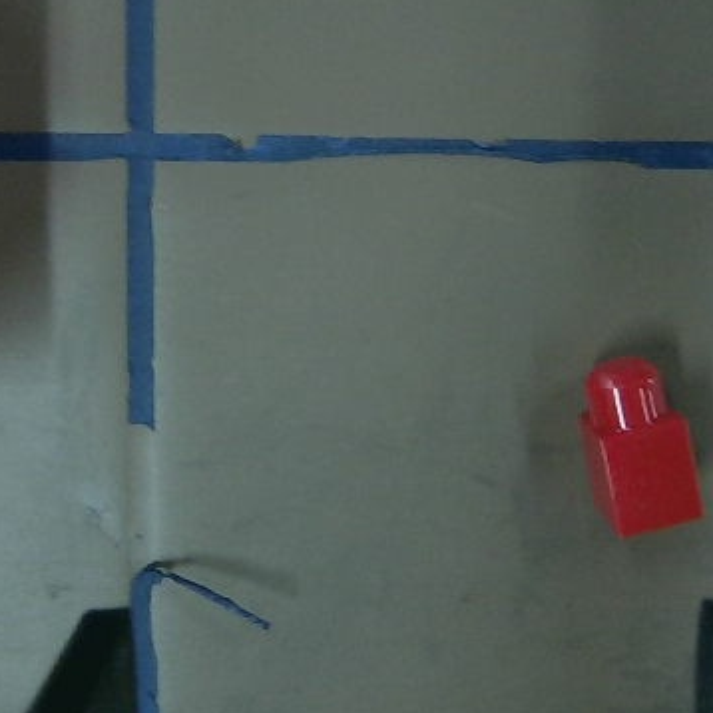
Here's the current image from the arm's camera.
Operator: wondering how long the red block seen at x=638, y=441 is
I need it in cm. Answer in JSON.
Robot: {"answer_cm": 5.9}
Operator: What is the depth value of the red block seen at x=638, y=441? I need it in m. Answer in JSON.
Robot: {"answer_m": 0.317}
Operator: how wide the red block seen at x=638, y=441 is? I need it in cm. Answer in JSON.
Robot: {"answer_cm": 3.6}
